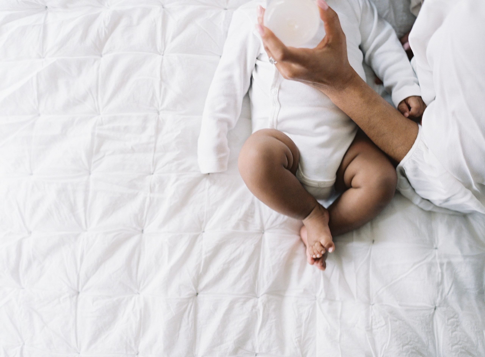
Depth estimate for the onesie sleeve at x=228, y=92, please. about 0.604 meters
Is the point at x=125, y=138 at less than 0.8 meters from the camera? yes
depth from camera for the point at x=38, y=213 about 0.593 meters
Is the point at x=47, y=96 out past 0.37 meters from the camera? yes
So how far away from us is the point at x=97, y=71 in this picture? about 0.644 meters
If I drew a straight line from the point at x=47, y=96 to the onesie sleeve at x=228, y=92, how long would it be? about 0.267 meters
